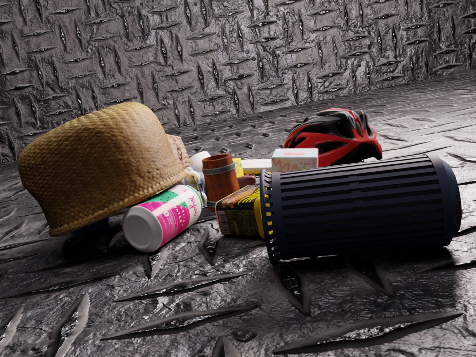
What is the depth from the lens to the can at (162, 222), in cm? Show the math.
Edge pixels: (125, 238), (203, 200)
True span parallel to the image plane ≈ 16.5 cm
Span in the image = sqrt((203 - 125)^2 + (238 - 200)^2) = 87 px
Focal length ≈ 460 px
Distance from the camera = focal length * true span / span in the image = 460 * 16.5 / 87 = 87.2 cm
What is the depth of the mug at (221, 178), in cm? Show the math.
Edge pixels: (206, 158), (214, 210)
True span parallel to the image plane ≈ 11.8 cm
Span in the image = sqrt((214 - 206)^2 + (210 - 158)^2) = 53 px
Distance from the camera = focal length * true span / span in the image = 460 * 11.8 / 53 = 102.4 cm
